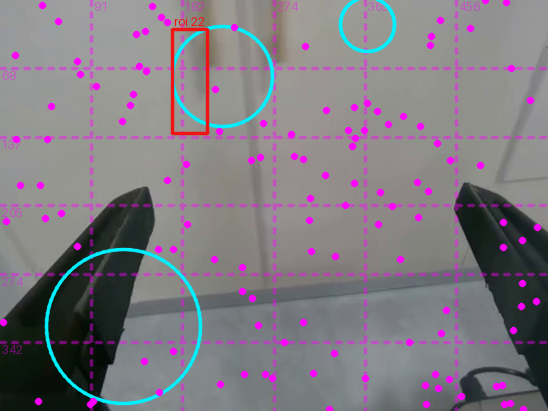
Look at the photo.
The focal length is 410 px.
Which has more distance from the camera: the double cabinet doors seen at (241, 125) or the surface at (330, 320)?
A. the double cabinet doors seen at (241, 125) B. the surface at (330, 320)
B.
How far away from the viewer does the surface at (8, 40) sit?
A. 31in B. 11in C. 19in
C.
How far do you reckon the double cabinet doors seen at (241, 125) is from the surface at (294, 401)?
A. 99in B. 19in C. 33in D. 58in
B.
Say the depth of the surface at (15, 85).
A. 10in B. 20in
B.
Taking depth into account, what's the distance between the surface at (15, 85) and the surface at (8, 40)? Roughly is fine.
2in
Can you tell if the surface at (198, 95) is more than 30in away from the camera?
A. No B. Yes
A.
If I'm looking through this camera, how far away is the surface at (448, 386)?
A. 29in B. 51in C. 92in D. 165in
A.
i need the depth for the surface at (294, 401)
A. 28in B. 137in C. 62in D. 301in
A.
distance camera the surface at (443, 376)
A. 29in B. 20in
A.
